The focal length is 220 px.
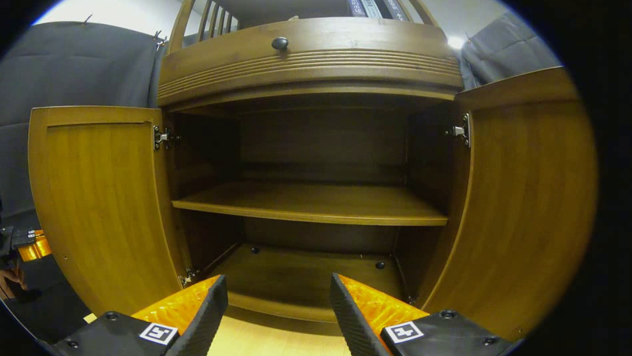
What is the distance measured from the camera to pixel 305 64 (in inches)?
11.04

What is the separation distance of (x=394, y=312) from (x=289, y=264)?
24.22 inches

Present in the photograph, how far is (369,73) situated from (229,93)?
0.225 m

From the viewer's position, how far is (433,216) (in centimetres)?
30.7

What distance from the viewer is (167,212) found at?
360mm

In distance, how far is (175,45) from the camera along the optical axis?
32.2 centimetres

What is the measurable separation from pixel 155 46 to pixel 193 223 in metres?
1.212

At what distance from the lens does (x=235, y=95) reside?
309 millimetres

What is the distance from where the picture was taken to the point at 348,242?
2.361 ft

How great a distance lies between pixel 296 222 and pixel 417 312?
67.5cm

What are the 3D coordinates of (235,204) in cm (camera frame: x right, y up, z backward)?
(-15.2, -5.6, -38.1)

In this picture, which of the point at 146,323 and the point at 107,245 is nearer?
the point at 146,323

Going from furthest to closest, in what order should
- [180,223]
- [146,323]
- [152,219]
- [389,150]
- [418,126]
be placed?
[389,150] > [418,126] > [180,223] > [152,219] > [146,323]

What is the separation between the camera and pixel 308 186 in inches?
22.19

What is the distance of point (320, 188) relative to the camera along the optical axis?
0.545 metres

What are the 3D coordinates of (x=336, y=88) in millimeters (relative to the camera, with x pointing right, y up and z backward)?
(34, 148, -289)

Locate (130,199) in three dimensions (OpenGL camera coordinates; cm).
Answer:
(-32.1, -3.9, -26.8)

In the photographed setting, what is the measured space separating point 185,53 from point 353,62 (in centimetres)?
32.6

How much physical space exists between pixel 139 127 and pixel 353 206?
42.7 cm

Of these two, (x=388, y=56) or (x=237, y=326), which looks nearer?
(x=388, y=56)

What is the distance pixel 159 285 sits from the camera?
12.15 inches

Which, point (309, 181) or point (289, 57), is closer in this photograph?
point (289, 57)

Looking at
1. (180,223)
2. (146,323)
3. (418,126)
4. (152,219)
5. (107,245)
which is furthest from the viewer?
(418,126)
